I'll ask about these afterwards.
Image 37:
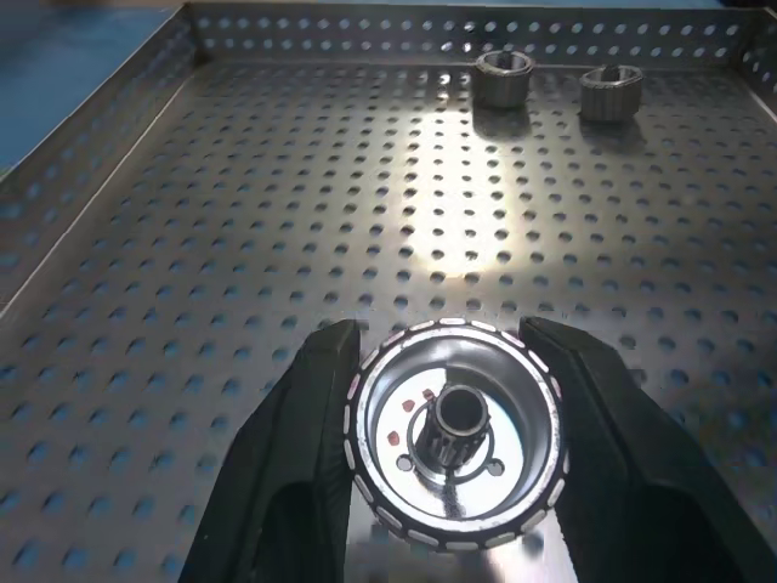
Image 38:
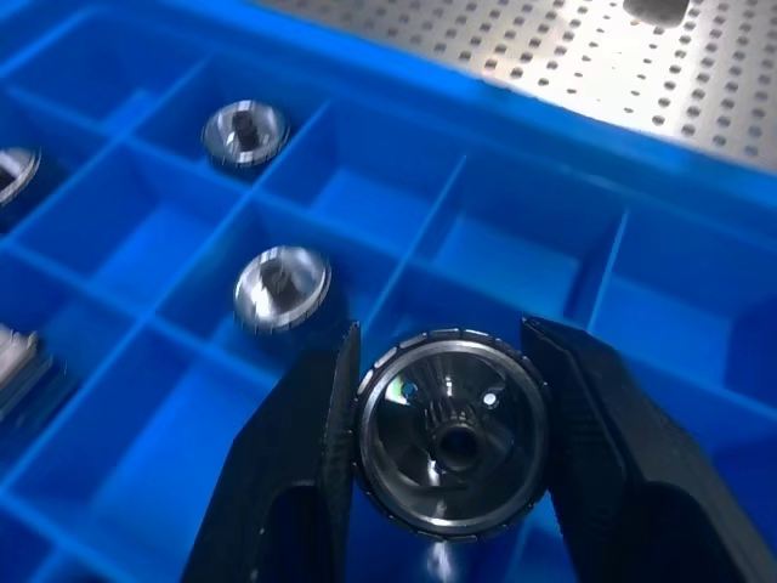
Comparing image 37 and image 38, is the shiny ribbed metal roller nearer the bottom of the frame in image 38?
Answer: Yes.
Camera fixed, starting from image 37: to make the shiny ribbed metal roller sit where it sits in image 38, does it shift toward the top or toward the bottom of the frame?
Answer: Toward the bottom.
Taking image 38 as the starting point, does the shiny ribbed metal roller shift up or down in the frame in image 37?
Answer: Up.
